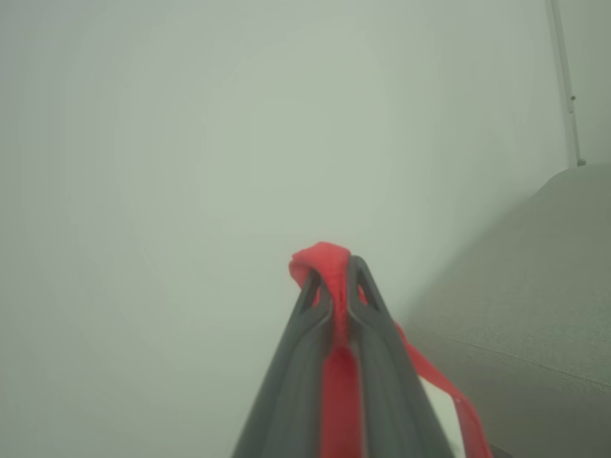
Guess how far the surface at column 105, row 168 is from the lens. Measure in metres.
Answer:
Looks like 0.508 m.
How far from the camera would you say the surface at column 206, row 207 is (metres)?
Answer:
About 0.585 m.
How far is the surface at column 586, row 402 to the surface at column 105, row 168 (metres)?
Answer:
0.796 m
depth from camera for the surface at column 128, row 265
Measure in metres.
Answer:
Depth: 0.524 m.
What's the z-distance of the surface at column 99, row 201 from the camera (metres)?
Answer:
That's 0.504 m.
